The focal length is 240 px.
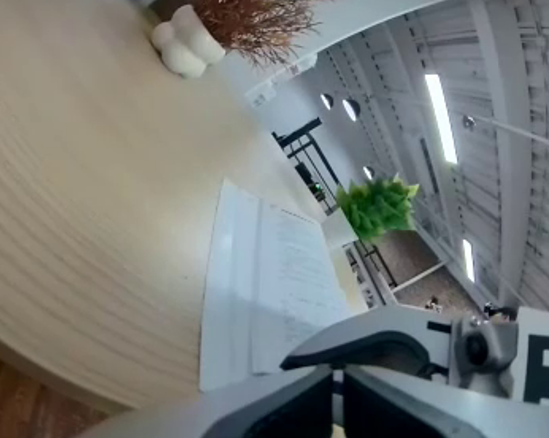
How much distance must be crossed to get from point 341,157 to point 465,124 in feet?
9.780

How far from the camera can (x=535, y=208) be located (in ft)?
5.856

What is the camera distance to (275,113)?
17.540ft

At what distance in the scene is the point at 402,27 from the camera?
271.8 centimetres

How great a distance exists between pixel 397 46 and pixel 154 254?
4183 millimetres

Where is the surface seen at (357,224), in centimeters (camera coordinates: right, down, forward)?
(21.4, 1.2, 59.7)

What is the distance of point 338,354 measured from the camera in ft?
0.430

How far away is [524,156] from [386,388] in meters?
3.029

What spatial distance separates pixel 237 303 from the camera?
18.9 centimetres

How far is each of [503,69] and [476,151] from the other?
1.570 metres

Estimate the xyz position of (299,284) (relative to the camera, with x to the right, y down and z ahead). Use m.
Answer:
(0.024, 0.070, 0.250)

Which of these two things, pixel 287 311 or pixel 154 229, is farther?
pixel 287 311

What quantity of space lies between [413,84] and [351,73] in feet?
6.322

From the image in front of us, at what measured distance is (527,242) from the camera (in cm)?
208.0

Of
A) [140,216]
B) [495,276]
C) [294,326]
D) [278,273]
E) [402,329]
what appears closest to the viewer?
[402,329]

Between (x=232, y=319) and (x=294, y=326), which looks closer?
(x=232, y=319)

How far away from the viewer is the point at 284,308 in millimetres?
214

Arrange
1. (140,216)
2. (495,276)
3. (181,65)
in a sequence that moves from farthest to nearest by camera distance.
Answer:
(495,276) → (181,65) → (140,216)

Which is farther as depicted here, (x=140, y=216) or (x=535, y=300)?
(x=535, y=300)

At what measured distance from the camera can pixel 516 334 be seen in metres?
0.073

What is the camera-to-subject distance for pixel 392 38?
9.370 ft

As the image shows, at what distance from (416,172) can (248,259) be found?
4.869m

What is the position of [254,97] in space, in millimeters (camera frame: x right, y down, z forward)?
(-207, -1055, 2071)
